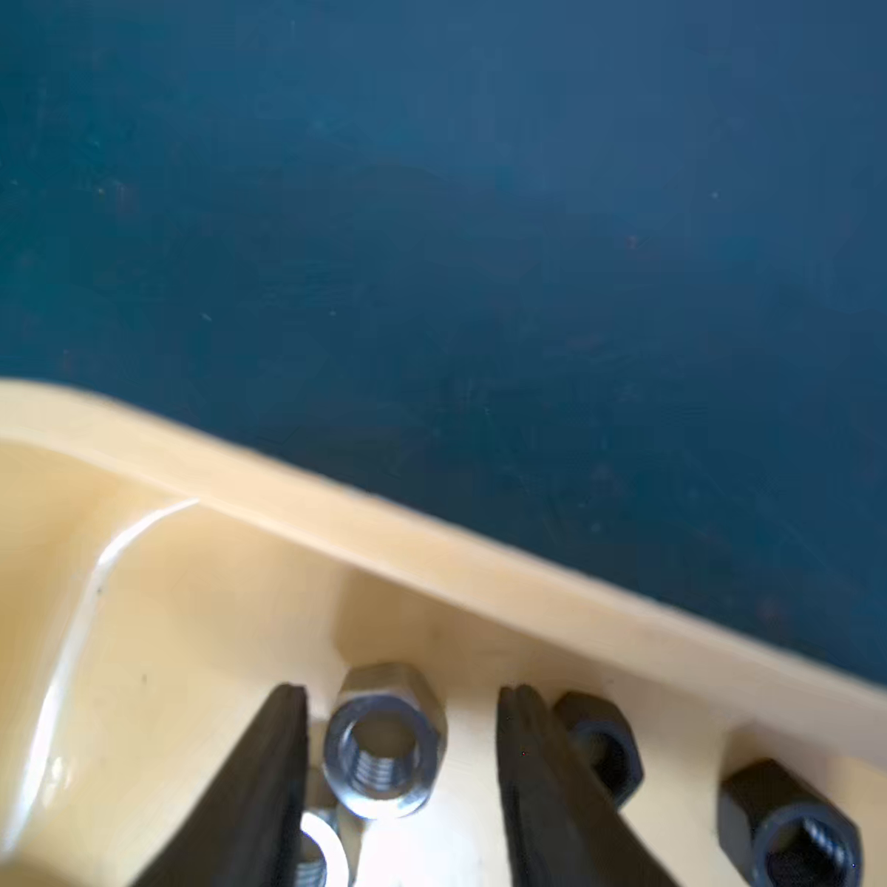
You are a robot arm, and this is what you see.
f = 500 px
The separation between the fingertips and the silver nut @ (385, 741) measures 0.014 m.
